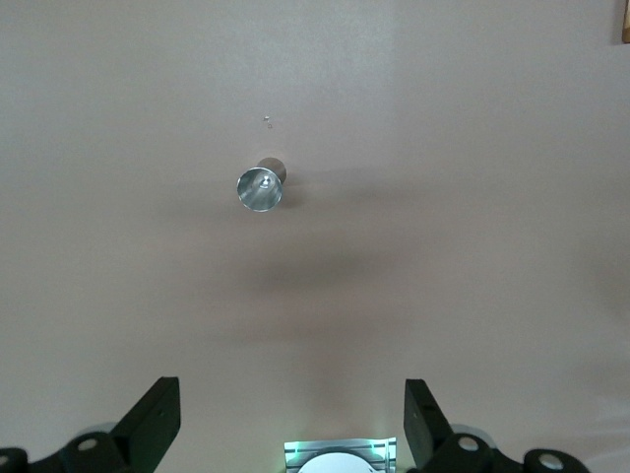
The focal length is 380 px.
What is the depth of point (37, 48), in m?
0.463
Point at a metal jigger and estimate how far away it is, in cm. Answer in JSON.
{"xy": [259, 186], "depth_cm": 40.8}
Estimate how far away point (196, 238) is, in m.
0.542
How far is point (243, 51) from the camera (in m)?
0.467
